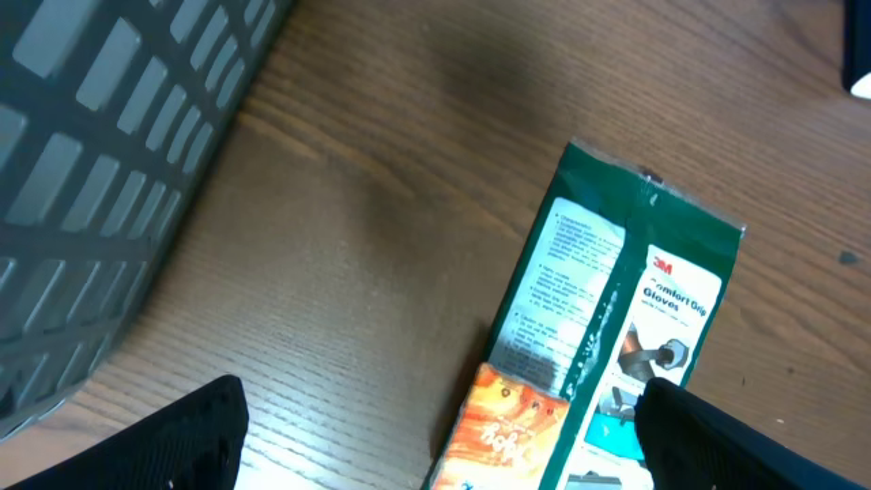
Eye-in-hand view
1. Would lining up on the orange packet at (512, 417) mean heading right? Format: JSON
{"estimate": true}
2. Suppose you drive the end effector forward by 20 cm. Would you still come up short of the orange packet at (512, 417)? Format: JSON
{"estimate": false}
